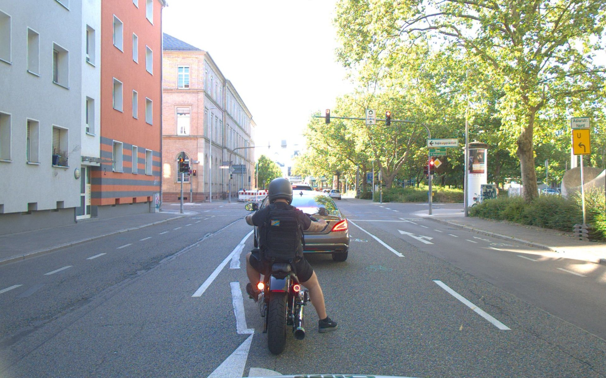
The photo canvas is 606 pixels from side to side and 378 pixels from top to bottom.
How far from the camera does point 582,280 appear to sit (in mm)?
8900

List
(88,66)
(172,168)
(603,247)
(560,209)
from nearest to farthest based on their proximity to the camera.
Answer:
(603,247)
(560,209)
(88,66)
(172,168)

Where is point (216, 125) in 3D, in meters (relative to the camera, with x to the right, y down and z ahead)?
(-10.15, -6.35, 56.46)

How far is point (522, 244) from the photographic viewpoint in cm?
1507

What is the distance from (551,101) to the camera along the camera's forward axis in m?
24.1

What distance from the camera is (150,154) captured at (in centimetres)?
2946

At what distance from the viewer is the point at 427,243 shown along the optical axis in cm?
1424

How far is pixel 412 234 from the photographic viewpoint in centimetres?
1725

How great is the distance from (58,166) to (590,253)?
652 inches

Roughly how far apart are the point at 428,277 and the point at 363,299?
220cm

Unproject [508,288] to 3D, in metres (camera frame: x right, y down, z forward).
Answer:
(3.19, 1.55, 8.10)

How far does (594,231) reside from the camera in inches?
579

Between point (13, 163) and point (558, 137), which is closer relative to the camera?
point (13, 163)

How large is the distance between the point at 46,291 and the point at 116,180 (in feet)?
54.2

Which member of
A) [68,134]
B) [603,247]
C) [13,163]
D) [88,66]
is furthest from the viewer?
[88,66]

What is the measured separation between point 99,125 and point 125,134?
305cm

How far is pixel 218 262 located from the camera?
1069 cm

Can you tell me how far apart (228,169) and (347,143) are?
1675 centimetres

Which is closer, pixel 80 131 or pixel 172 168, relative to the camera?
pixel 80 131

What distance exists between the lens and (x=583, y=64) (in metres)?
21.0

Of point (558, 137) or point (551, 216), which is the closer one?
point (551, 216)

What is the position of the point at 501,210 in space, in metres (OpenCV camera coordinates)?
(8.42, 1.03, 22.23)

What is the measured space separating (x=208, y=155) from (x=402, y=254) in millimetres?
41190
